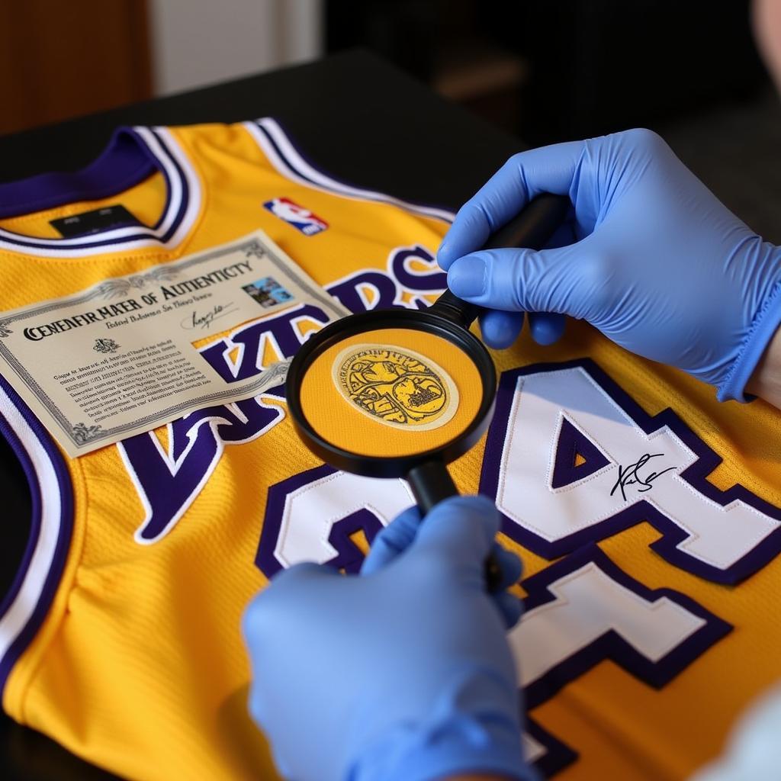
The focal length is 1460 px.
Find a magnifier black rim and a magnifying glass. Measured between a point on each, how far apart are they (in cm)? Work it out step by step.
Magnifier black rim: at (374, 325), depth ≈ 69.8 cm
Magnifying glass: at (407, 384), depth ≈ 67.7 cm
Difference across the image ≈ 3.2 cm
Depth difference = 69.8 - 67.7 = 2.1 cm
Straight-line distance = sqrt(difference across the image^2 + depth difference^2) = sqrt(3.2^2 + 2.1^2) = 3.8 cm
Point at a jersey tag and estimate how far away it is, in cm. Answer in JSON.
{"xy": [94, 221], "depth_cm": 85.4}
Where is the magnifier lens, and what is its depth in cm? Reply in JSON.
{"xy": [391, 393], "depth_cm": 67.3}
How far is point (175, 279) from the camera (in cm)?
81.9
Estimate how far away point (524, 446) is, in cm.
72.4
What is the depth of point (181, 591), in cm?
64.6
